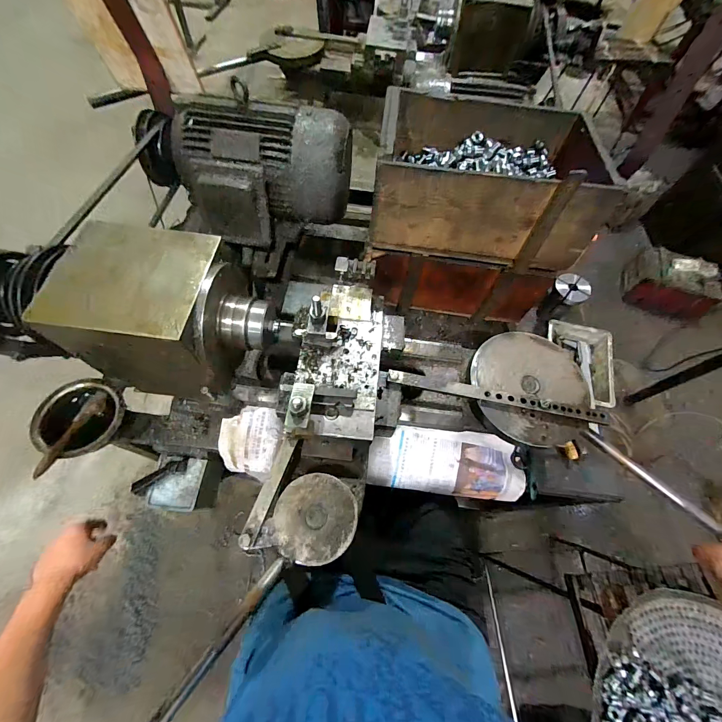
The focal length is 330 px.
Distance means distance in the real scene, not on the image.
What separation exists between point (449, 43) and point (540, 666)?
6.148 ft

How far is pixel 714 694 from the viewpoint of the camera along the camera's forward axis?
531 mm

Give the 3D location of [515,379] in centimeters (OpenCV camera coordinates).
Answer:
(24.8, 2.9, 53.5)

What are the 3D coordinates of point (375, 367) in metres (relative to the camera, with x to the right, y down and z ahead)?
(0.020, 0.010, 0.466)

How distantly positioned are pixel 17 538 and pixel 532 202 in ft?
5.842

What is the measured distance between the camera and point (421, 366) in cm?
58.1

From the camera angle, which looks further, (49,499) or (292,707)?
(49,499)

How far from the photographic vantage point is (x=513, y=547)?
3.847ft

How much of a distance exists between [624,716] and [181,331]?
2.678ft

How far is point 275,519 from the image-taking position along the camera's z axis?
0.401 m

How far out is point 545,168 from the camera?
0.594 meters

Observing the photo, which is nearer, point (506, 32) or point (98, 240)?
point (98, 240)

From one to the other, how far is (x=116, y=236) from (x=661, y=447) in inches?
76.38

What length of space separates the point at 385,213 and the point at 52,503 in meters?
1.510

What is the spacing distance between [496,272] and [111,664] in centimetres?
147.9

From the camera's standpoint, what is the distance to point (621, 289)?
183.0 cm

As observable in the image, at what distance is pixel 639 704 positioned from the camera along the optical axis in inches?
19.33

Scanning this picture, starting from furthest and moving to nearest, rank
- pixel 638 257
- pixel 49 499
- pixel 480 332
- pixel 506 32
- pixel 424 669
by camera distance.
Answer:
pixel 638 257, pixel 49 499, pixel 506 32, pixel 480 332, pixel 424 669

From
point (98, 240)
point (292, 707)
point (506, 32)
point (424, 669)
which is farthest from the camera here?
point (506, 32)

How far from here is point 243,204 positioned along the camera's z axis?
566 millimetres

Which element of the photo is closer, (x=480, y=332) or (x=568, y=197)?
(x=568, y=197)

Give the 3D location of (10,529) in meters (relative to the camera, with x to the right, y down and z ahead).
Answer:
(-1.191, 0.573, 1.136)

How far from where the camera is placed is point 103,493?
1241mm
